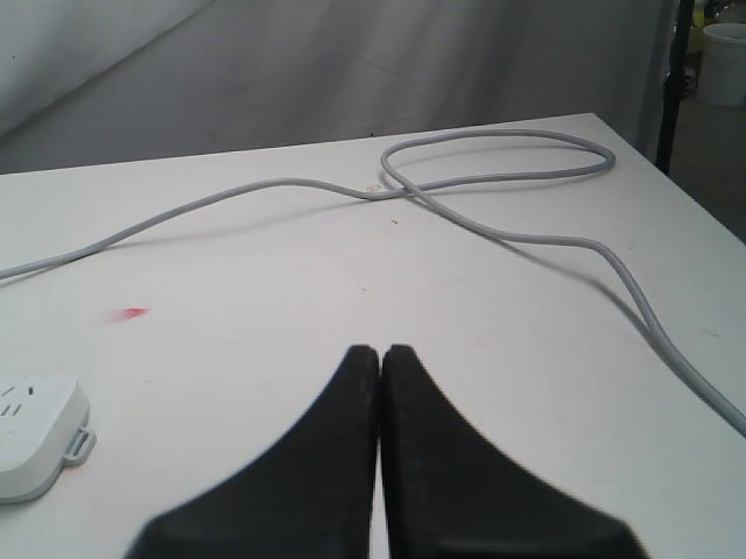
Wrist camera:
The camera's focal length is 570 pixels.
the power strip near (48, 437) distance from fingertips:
25.1 cm.
